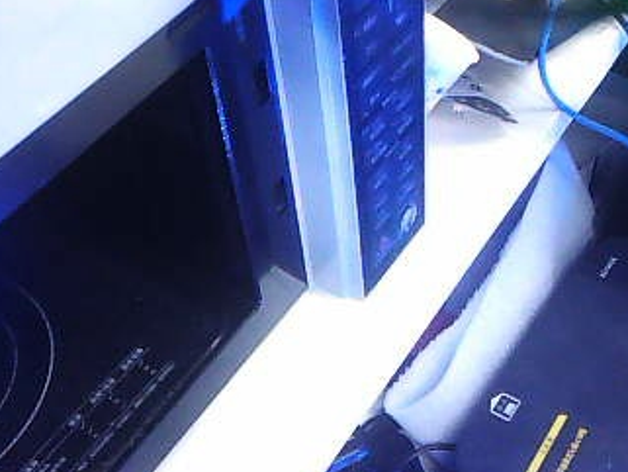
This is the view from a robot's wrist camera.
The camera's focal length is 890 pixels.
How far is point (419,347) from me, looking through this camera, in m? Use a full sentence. From where the picture was taken, point (419,347) is about 0.815 meters away.
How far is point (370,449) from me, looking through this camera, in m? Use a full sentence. From where the picture was taken, point (370,449) is about 0.891 meters away.
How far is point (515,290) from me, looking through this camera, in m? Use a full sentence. From where the picture was taken, point (515,290) is about 0.878 meters away.
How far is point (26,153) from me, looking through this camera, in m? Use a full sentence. From where the picture was taken, point (26,153) is about 0.311 meters away.
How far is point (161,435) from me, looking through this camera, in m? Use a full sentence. From where the picture was taken, point (161,435) is about 0.485 meters away.
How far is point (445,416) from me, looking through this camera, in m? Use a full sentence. From where the picture was taken, point (445,416) is about 0.819 meters away.
